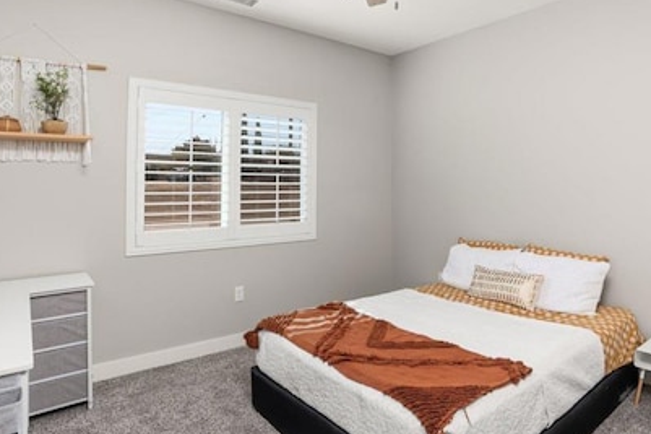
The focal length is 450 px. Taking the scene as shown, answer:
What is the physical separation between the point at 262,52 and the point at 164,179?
53.0 inches

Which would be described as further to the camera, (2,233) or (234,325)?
(234,325)

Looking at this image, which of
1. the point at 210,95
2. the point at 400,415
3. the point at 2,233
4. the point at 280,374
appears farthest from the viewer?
the point at 210,95

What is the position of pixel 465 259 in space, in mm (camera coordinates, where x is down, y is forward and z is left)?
(343, 3595, -1164)

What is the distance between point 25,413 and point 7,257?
173cm

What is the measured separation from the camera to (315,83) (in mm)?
4170

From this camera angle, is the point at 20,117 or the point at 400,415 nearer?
the point at 400,415

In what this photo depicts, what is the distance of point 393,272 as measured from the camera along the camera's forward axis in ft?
15.8

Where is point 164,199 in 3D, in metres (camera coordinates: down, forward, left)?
(-0.14, 3.49, 1.16)

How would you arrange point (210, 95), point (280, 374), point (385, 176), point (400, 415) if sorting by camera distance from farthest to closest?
point (385, 176) → point (210, 95) → point (280, 374) → point (400, 415)

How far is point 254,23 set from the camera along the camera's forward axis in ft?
12.5

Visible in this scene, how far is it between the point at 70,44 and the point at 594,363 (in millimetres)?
3749

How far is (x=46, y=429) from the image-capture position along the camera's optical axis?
2.70m

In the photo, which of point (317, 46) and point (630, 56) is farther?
point (317, 46)

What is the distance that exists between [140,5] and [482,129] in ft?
9.35

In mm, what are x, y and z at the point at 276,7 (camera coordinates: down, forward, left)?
(-1648, 3503, 362)

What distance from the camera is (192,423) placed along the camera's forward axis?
106 inches

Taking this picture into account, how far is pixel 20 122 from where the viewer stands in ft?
9.74

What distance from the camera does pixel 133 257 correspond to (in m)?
3.41

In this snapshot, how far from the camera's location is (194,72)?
3.55 metres

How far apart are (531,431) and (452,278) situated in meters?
1.78

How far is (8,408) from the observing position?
5.13ft

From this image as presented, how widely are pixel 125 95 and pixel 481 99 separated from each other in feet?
9.25
